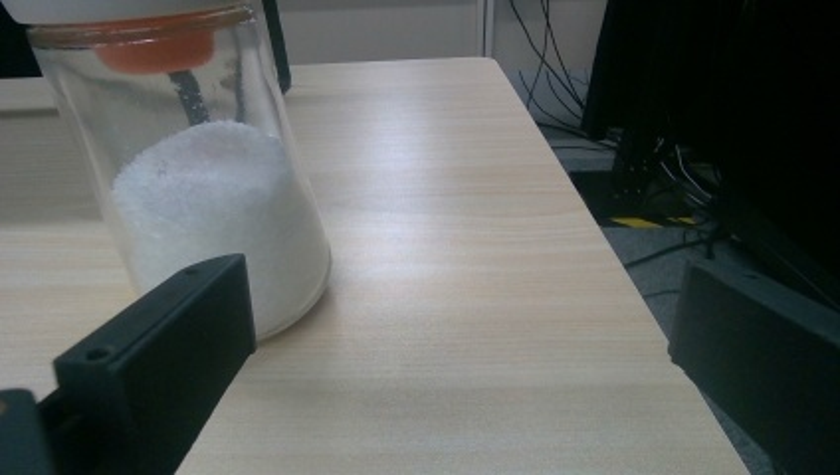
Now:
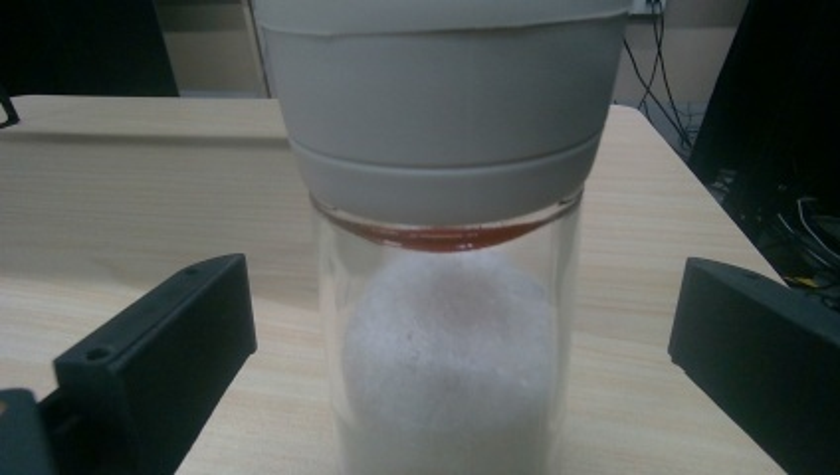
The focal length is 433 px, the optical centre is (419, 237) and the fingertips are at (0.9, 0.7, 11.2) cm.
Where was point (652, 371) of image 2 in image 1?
[479, 231]
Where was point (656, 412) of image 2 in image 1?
[476, 254]
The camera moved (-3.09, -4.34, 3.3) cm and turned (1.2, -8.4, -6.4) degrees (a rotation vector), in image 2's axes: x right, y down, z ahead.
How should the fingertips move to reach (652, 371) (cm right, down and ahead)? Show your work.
Same point in image 1: (479, 231)
Lens distortion: small
With the camera's turn undone = (479, 231) rotated by (-1.2, 8.4, 6.4) degrees = (545, 251)
Disparity in y = 251 - 371 = -120 px
Pixels from centre = 251 - 237 = 14 px
Depth = (focal length * move down - pixels from centre * move ahead) / disparity = (433 * (-4.34) - 14 * 3.3) / (-120) = (-1879.22 - 46.2) / (-120) = -1925.42 / (-120) = 16.0 cm
Right of the camera = (x - centre x) * depth / focal length = (652 - 419) * 16.0 / 433 = 8.6 cm
Down from the camera = (y - centre y) * depth / focal length = (371 - 237) * 16.0 / 433 = 5.0 cm
From the fingertips = (right, down, depth) - fingertips = (8.6, 5.0, 16.0) - (0.9, 0.7, 11.2) = (7.7, 4.3, 4.8) cm
Between the fingers? no
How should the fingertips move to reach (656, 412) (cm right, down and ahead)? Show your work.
Same point in image 1: (476, 254)
Lens distortion: small
With the camera's turn undone = (476, 254) rotated by (-1.2, 8.4, 6.4) degrees = (539, 274)
Disparity in y = 274 - 412 = -138 px
Pixels from centre = 274 - 237 = 37 px
Depth = (focal length * move down - pixels from centre * move ahead) / disparity = (433 * (-4.34) - 37 * 3.3) / (-138) = (-1879.22 - 122.1) / (-138) = -2001.32 / (-138) = 14.5 cm
Right of the camera = (x - centre x) * depth / focal length = (656 - 419) * 14.5 / 433 = 7.9 cm
Down from the camera = (y - centre y) * depth / focal length = (412 - 237) * 14.5 / 433 = 5.9 cm
From the fingertips = (right, down, depth) - fingertips = (7.9, 5.9, 14.5) - (0.9, 0.7, 11.2) = (7.0, 5.2, 3.3) cm
Between the fingers? no
